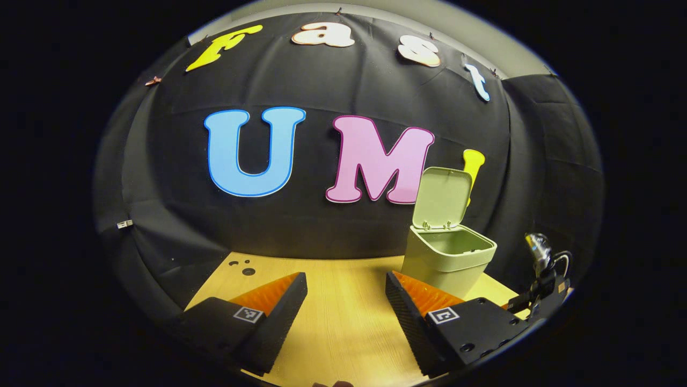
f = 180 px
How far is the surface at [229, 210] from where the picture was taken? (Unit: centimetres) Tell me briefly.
The distance between the lens and the surface at [229, 210] is 49.0 cm.
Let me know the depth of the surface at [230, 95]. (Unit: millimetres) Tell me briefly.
The range from the camera to the surface at [230, 95] is 349 mm.
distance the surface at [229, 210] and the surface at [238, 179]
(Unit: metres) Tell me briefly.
The distance of the surface at [229, 210] from the surface at [238, 179] is about 0.137 m.
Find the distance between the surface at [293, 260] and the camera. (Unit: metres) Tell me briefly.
From the lens, the surface at [293, 260] is about 0.649 m away.
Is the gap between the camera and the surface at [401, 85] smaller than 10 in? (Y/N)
N
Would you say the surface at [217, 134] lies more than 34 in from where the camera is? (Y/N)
N
